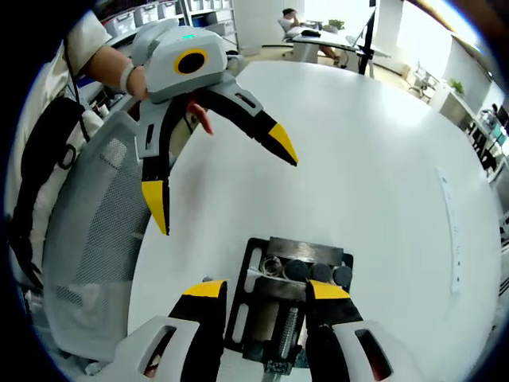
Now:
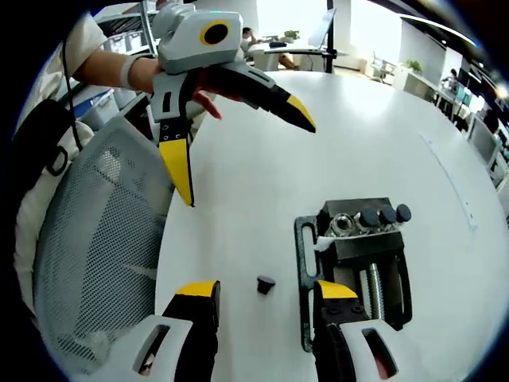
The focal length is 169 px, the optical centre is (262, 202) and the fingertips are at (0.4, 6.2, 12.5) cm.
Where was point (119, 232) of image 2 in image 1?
[119, 208]
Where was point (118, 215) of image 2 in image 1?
[119, 195]
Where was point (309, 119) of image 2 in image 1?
[291, 153]
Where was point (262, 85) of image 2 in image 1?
[246, 112]
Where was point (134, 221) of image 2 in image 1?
[133, 198]
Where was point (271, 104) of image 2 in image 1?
[255, 132]
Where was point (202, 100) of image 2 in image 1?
[196, 112]
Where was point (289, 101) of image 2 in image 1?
[271, 133]
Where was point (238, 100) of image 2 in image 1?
[227, 119]
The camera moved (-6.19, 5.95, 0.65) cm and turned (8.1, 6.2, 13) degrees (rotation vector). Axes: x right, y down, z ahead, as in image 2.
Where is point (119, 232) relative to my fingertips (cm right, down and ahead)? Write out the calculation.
Match in image 1: (119, 208)
Lens distortion: too large to triangulate
Estimated depth ≈ 18.3 cm
Right of the camera ≈ -21.2 cm
Down from the camera ≈ 4.5 cm
Offset = (right, down, depth) - fingertips = (-21.2, 4.5, 18.3) - (0.4, 6.2, 12.5) = (-21.6, -1.7, 5.8) cm
Between the fingers? no
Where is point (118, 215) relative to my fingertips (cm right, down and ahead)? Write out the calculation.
Match in image 1: (119, 195)
Lens distortion: too large to triangulate
Estimated depth ≈ 18.9 cm
Right of the camera ≈ -22.1 cm
Down from the camera ≈ 1.9 cm
Offset = (right, down, depth) - fingertips = (-22.1, 1.9, 18.9) - (0.4, 6.2, 12.5) = (-22.5, -4.3, 6.4) cm
Between the fingers? no
